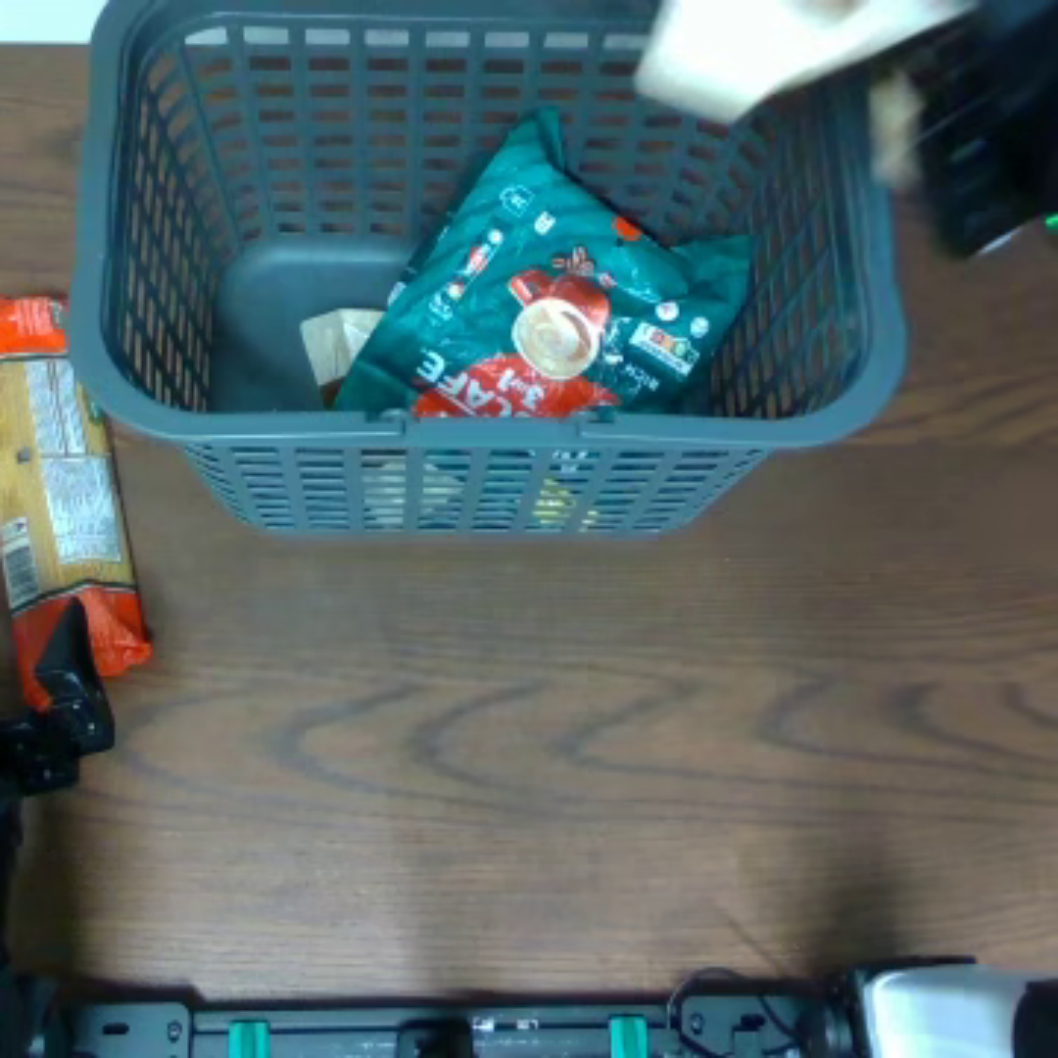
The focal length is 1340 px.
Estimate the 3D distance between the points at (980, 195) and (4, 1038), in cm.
55.9
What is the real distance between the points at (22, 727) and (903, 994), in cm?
46.2
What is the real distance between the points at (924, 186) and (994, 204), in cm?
3.6
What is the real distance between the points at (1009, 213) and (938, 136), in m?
0.055
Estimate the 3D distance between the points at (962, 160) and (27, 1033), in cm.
59.4
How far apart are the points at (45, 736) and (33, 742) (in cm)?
0.9
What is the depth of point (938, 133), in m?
0.471
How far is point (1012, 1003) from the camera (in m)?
0.539
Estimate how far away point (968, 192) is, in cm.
49.3
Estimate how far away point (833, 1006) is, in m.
0.715
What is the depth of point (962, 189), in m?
0.491
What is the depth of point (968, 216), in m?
0.500
